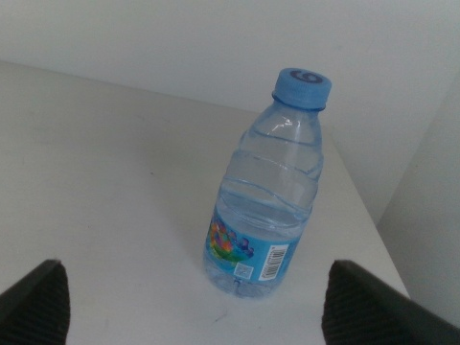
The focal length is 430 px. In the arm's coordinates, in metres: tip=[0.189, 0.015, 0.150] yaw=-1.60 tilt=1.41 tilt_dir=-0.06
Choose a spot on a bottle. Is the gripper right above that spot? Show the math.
Bottle: pixel (267, 191)
Where the gripper would land: below the image
Gap right in the image ~ 0.057 m
Gap up in the image ~ 0.138 m
Image right, in the arm's axes = (cos(yaw), sin(yaw)) = (cos(-1.60), sin(-1.60)) = (-0.029, -1.000)
Image up, in the arm's axes = (-sin(yaw), cos(yaw)) = (1.000, -0.029)
Move = gap right * image right + gap up * image up = 0.057 * (-0.029, -1.000) + 0.138 * (1.000, -0.029) = (0.136, -0.061) m
Goal = tip + move = (0.189, 0.015) + (0.136, -0.061) = (0.325, -0.046) m
Length of the move = sqrt(0.136**2 + (-0.061)**2) = 0.149 m
Lined up (within 0.02 m)? 0.149 >= 0.02, so no
